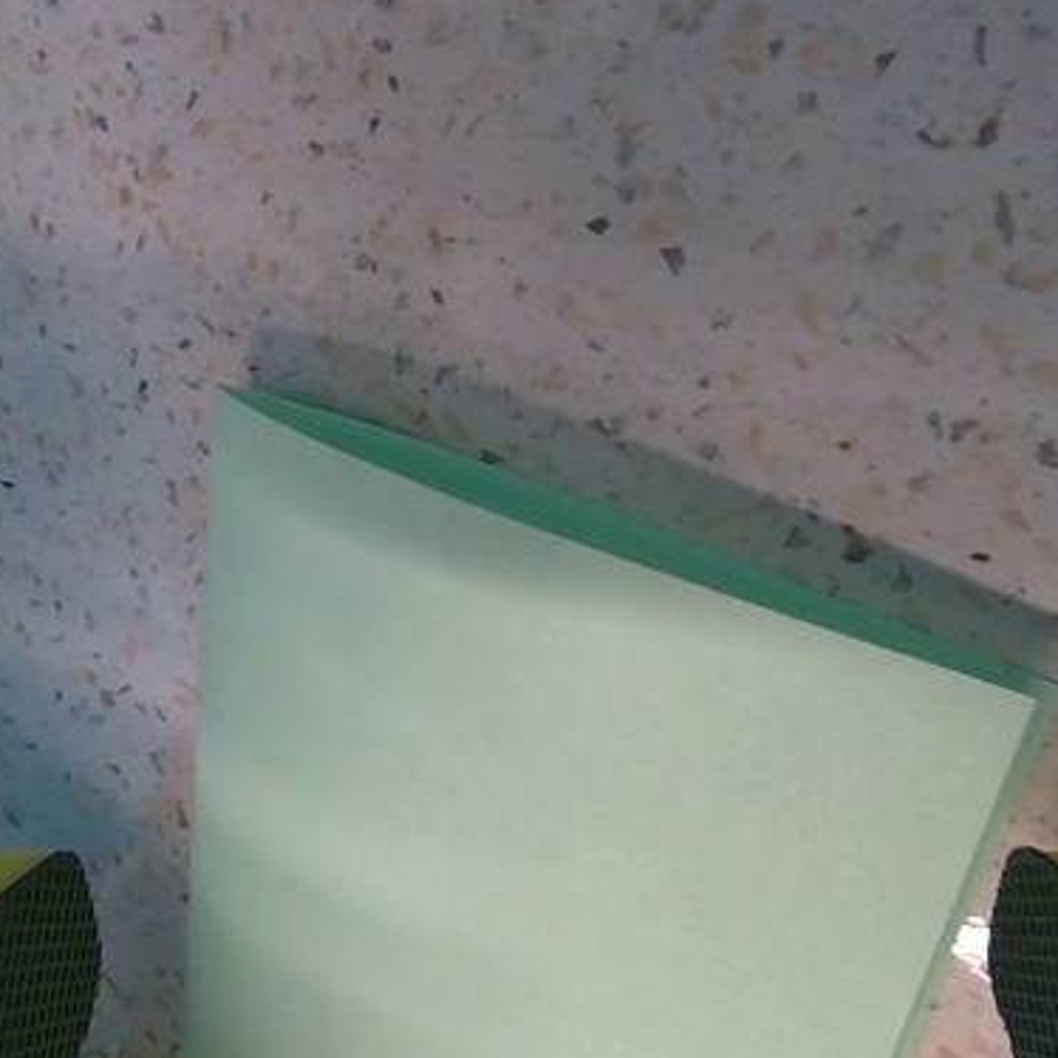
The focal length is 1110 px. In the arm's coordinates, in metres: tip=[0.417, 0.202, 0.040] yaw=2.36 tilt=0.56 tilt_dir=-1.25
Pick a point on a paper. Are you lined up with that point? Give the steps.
Paper: at (595, 824)
Spot straight below the gripper: (680, 765)
Error right in the picture ~ -0.011 m
Error up in the picture ~ -0.011 m
Picture right, in the arm's axes = (cos(yaw), sin(yaw)) = (cos(2.36), sin(2.36)) = (-0.710, 0.704)
Picture up, in the arm's axes = (-sin(yaw), cos(yaw)) = (-0.704, -0.710)
Move = error right * picture right + error up * picture up = -0.011 * (-0.710, 0.704) + (-0.011) * (-0.704, -0.710) = (0.016, 0.000) m
Target = tip + move = (0.417, 0.202) + (0.016, 0.000) = (0.433, 0.202) m
Distance to move = sqrt(0.016**2 + 0.000**2) = 0.016 m
Lined up (within 0.02 m)? 0.016 < 0.02, so yes
